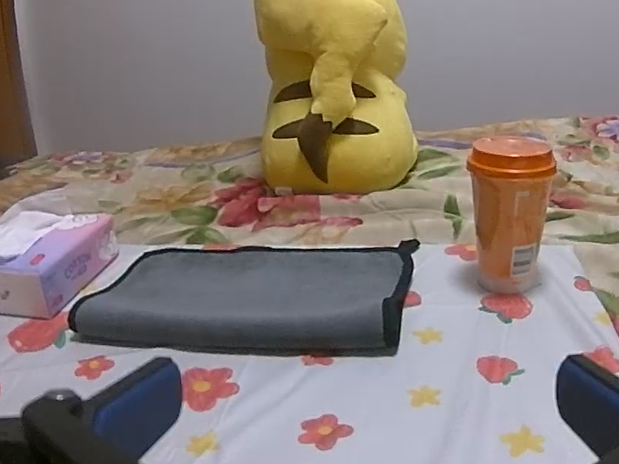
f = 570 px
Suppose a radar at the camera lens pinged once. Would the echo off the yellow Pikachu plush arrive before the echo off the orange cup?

no

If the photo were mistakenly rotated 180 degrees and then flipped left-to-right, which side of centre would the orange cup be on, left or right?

right

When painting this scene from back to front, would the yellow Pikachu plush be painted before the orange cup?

yes

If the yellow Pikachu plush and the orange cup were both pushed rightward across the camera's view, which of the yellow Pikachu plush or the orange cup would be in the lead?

the orange cup

